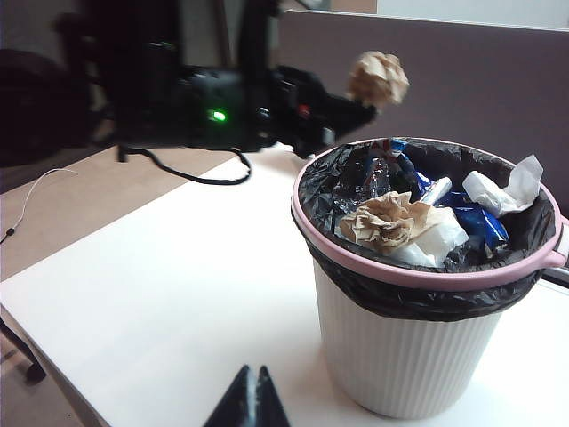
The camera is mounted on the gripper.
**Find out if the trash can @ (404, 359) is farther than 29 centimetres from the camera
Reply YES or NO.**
YES

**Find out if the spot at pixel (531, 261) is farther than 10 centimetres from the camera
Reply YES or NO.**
YES

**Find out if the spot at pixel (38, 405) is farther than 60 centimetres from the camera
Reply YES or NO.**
YES

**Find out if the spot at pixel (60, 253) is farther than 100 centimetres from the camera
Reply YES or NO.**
NO

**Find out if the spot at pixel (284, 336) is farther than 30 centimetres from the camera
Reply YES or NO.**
YES

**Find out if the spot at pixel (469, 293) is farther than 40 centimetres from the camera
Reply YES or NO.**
NO

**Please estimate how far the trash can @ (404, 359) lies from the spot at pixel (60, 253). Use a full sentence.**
A straight line from the trash can @ (404, 359) to the spot at pixel (60, 253) would be 67 centimetres long.

